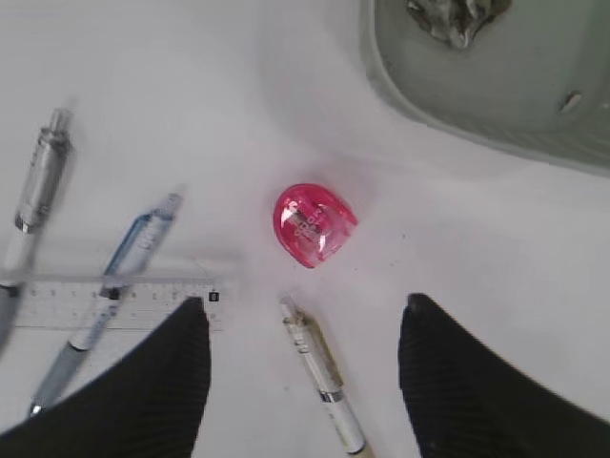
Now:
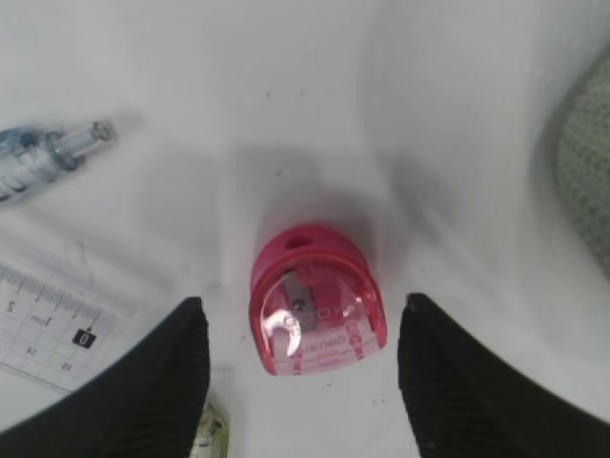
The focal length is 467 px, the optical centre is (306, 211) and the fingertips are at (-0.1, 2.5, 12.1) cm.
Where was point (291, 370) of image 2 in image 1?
[319, 261]
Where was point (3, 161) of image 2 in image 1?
[141, 230]
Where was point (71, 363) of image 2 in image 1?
[213, 313]
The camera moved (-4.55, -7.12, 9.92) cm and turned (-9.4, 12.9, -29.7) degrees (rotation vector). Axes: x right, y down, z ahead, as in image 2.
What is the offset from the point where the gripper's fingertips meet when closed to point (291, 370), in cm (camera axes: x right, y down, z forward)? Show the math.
Match in image 1: (319, 261)
Lens distortion: small
Corrected for the turn = (319, 261) rotated by (9.4, -12.9, 29.7) degrees = (210, 160)
Shift in y = 160 - 370 = -210 px
Pixels from centre = 160 - 211 = -51 px
Depth = (focal length * move down - pixels from centre * move ahead) / shift = (467 * (-7.12) - (-51) * 9.92) / (-210) = (-3325.04 - (-505.92)) / (-210) = -2819.12 / (-210) = 13.4 cm
Right of the camera = (x - centre x) * depth / focal length = (291 - 306) * 13.4 / 467 = -0.4 cm
Down from the camera = (y - centre y) * depth / focal length = (370 - 211) * 13.4 / 467 = 4.6 cm
From the fingertips = (right, down, depth) - fingertips = (-0.4, 4.6, 13.4) - (-0.1, 2.5, 12.1) = (-0.3, 2.1, 1.3) cm
Between the fingers? no
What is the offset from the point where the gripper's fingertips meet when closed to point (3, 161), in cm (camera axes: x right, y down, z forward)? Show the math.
Match in image 1: (141, 230)
Lens distortion: small
Corrected for the turn = (141, 230) rotated by (9.4, -12.9, 29.7) degrees = (45, 28)
Shift in y = 28 - 161 = -133 px
Pixels from centre = 28 - 211 = -183 px
Depth = (focal length * move down - pixels from centre * move ahead) / shift = (467 * (-7.12) - (-183) * 9.92) / (-133) = (-3325.04 - (-1815.36)) / (-133) = -1509.68 / (-133) = 11.4 cm
Right of the camera = (x - centre x) * depth / focal length = (3 - 306) * 11.4 / 467 = -7.4 cm
Down from the camera = (y - centre y) * depth / focal length = (161 - 211) * 11.4 / 467 = -1.2 cm
From the fingertips = (right, down, depth) - fingertips = (-7.4, -1.2, 11.4) - (-0.1, 2.5, 12.1) = (-7.3, -3.7, -0.7) cm
Between the fingers? no
